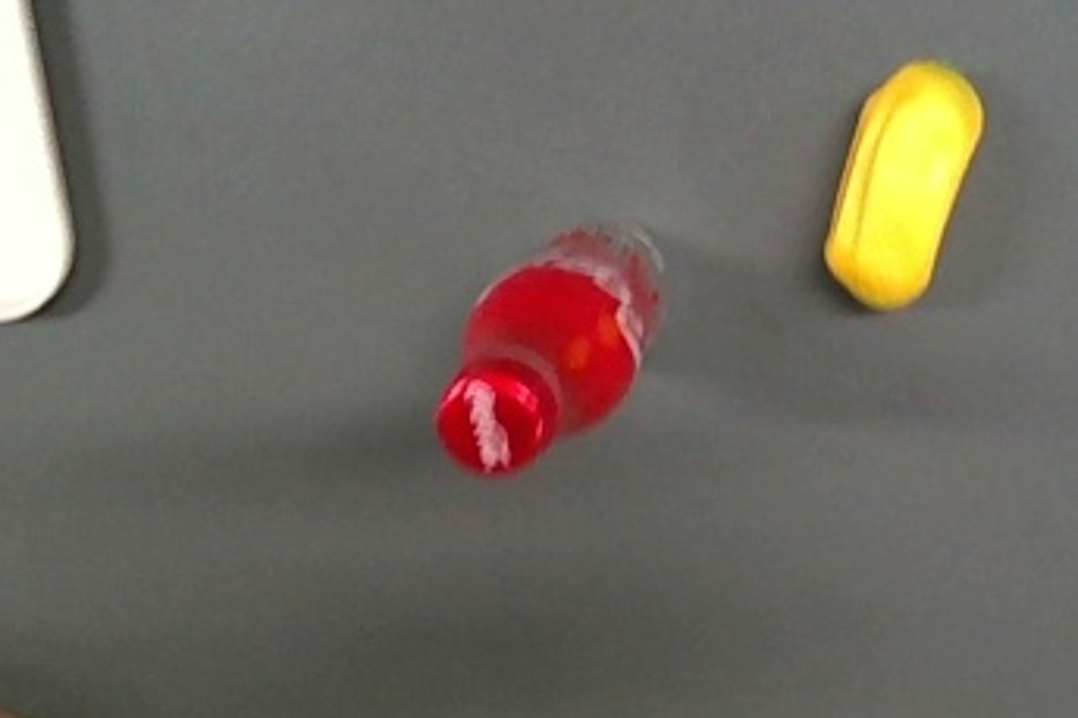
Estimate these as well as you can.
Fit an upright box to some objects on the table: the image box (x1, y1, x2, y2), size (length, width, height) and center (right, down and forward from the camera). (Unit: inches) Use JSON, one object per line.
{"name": "red soda bottle", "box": [436, 226, 661, 477], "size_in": [1.7, 1.6, 7.2], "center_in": [0.6, -0.5, 14.8]}

